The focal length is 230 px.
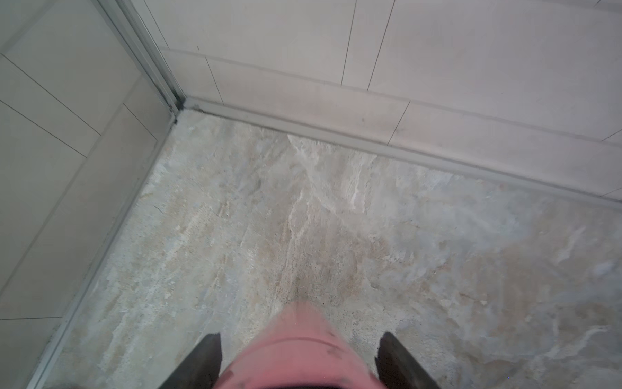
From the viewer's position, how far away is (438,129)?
14.08 inches

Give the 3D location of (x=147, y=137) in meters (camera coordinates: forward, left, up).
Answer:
(0.397, 0.288, 0.092)

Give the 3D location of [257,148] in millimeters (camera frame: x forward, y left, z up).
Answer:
(374, 88, 68)

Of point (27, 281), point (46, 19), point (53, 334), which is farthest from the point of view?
point (53, 334)

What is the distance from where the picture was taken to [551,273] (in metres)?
0.32

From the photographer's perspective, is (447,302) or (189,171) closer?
(447,302)

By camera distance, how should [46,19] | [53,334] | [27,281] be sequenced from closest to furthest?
[46,19], [27,281], [53,334]

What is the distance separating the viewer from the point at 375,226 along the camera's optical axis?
0.33m

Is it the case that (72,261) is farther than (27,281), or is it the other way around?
(72,261)

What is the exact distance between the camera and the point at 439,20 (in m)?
0.25

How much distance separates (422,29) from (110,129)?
427 millimetres

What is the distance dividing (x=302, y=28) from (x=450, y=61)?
173 millimetres

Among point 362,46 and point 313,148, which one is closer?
point 362,46

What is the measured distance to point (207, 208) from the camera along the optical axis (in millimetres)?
335

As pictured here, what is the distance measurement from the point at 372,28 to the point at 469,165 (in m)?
0.24

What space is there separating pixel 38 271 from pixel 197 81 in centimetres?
33.8

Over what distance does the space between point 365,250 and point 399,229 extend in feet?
0.19

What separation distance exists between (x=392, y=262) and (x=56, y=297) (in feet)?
1.54

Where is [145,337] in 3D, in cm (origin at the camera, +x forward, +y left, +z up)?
(27.2, 20.9, -16.9)

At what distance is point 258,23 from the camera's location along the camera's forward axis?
300mm

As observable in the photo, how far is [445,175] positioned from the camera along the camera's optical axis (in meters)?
0.36

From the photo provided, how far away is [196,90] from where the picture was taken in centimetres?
41.7

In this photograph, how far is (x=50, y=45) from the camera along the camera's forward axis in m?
0.25
